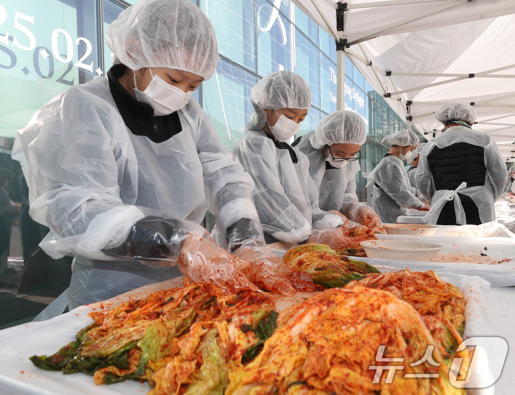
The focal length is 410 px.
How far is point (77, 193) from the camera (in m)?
0.798
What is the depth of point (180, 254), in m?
0.775
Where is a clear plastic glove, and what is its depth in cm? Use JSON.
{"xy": [183, 252], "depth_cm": 77.5}
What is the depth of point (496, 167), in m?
2.073
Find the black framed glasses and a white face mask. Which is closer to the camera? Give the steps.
Black framed glasses: at (344, 158), depth: about 177.3 cm
White face mask: at (162, 96), depth: about 95.9 cm
Depths: 95.9 < 177.3
Closer: white face mask
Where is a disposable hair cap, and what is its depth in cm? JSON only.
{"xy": [277, 96], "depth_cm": 139.9}
